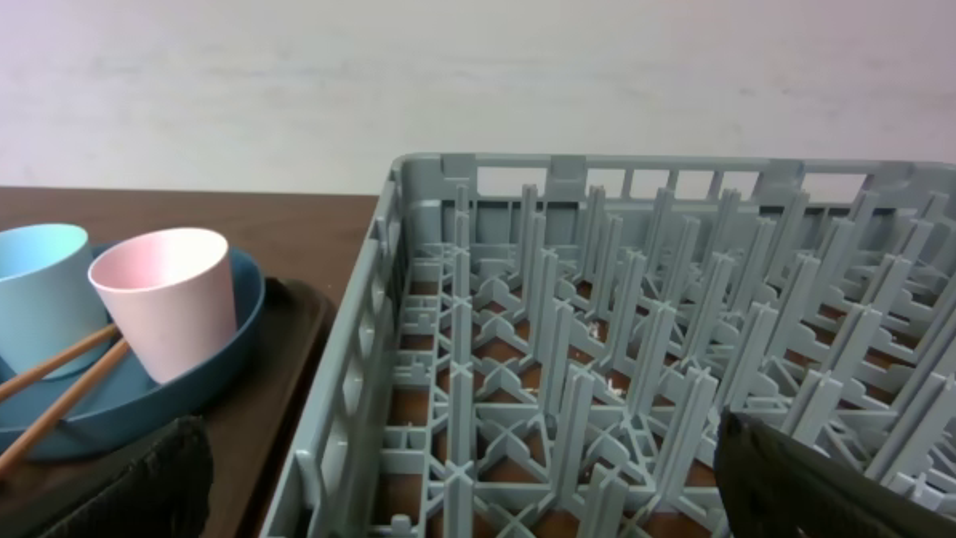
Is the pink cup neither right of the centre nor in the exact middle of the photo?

Yes

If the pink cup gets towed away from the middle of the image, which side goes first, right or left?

Left

